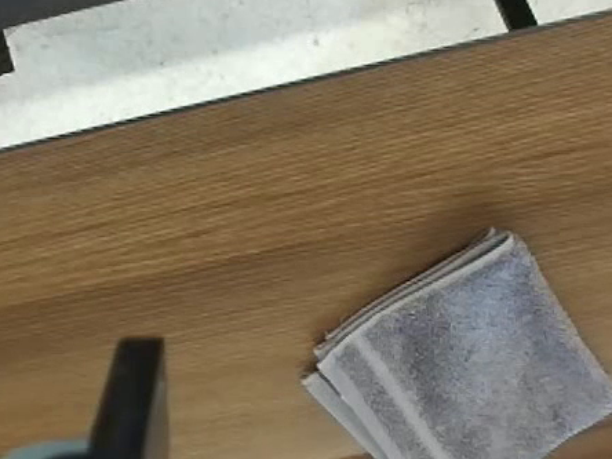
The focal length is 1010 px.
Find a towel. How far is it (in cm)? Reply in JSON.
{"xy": [459, 379], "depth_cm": 74.4}
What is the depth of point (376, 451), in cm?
76.4
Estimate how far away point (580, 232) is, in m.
0.721
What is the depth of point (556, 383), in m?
0.756
